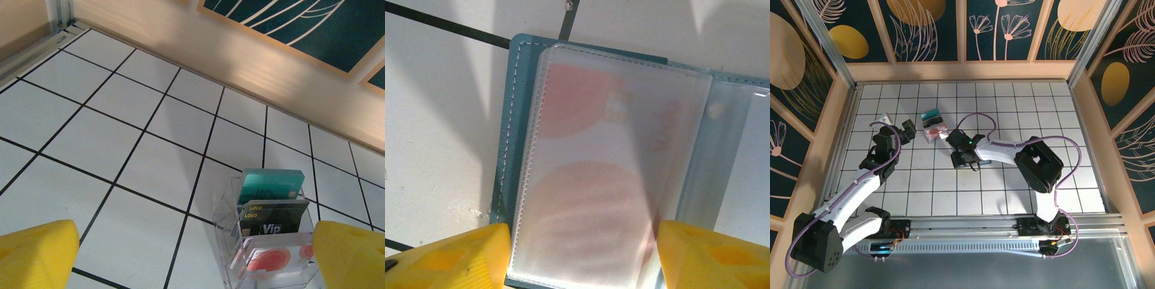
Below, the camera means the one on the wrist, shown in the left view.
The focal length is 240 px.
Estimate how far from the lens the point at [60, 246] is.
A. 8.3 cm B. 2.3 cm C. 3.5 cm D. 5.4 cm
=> A
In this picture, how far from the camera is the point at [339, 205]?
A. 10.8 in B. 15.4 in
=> B
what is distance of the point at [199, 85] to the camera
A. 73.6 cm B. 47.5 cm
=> B
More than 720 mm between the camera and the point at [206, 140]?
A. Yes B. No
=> B
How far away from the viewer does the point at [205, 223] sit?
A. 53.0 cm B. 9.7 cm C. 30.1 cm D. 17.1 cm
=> C
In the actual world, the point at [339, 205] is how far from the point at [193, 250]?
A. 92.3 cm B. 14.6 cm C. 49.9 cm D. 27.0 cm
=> D
